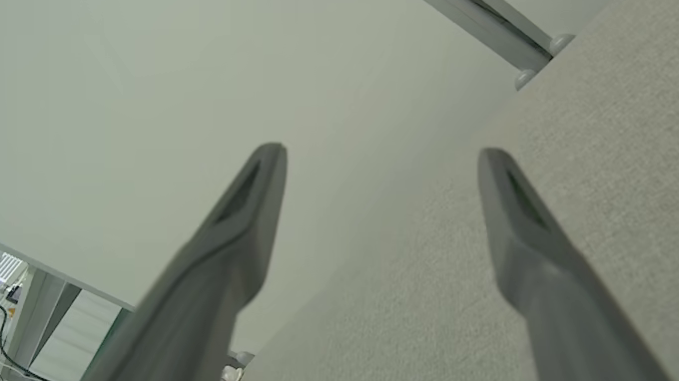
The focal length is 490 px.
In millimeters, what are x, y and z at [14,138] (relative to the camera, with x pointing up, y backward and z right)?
(97, -923, -588)

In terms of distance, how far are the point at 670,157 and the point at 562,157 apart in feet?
0.25

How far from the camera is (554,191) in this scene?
27.6 cm

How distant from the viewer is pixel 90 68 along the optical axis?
79.6 centimetres

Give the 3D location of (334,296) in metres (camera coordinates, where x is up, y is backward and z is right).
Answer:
(-0.112, -0.538, -0.006)

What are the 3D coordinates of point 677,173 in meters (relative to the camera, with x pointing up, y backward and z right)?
(0.007, -0.206, 0.153)

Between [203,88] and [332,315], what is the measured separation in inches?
17.84

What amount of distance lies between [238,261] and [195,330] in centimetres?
1.4

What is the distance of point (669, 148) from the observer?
21.7cm

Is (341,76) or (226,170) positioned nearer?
(341,76)

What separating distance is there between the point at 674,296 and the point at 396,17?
54.9 centimetres

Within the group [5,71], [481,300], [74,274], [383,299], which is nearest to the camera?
[481,300]

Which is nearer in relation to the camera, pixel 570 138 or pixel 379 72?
pixel 570 138

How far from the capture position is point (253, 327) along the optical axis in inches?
47.53

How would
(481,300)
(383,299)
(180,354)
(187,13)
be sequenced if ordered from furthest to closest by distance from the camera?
1. (187,13)
2. (383,299)
3. (481,300)
4. (180,354)

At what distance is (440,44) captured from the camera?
66.5cm

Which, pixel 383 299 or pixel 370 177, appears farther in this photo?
pixel 370 177

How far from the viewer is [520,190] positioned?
0.09m

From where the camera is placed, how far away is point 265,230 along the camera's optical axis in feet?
0.30

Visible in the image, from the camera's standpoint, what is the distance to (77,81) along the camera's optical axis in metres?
0.82

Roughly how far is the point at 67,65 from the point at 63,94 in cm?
6.1

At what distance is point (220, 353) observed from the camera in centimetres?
7.7

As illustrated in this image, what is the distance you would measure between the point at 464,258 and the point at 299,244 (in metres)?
0.68
